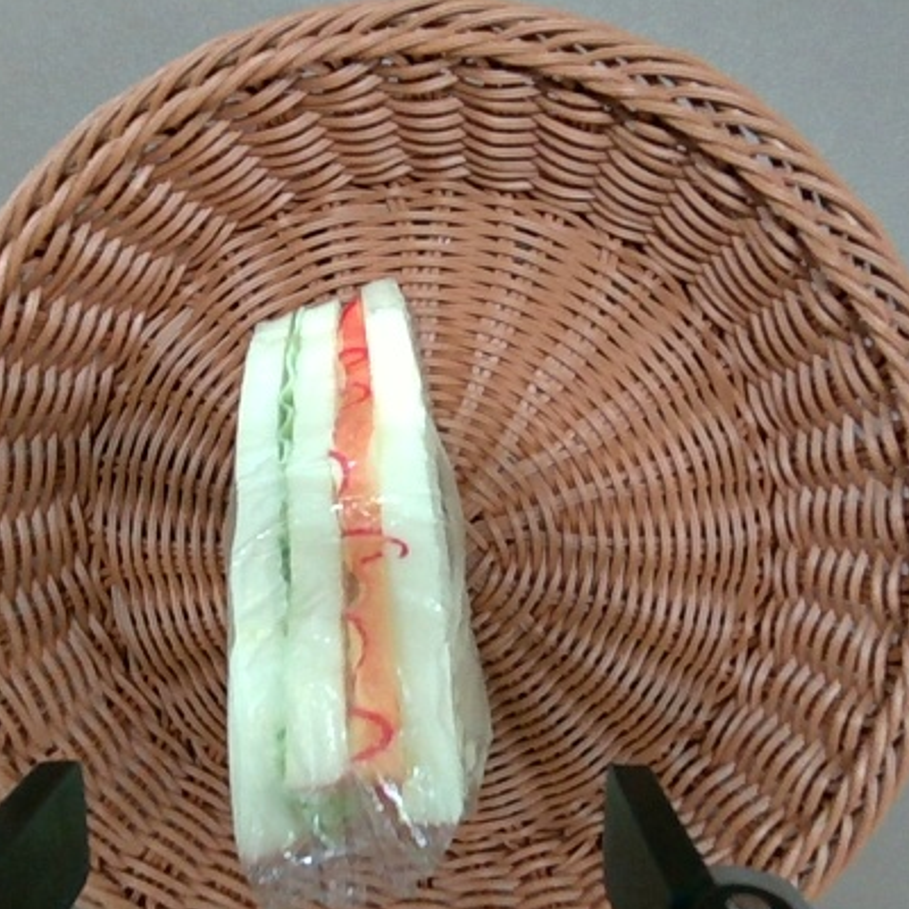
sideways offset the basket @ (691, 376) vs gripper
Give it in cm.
Something like 9.6 cm right.
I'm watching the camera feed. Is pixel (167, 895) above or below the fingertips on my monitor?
In the photo, pixel (167, 895) is below the fingertips.
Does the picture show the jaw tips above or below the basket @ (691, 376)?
The jaw tips appear below the basket @ (691, 376) in the picture.
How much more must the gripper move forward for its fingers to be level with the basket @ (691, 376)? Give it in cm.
Approximately 11.7 cm.
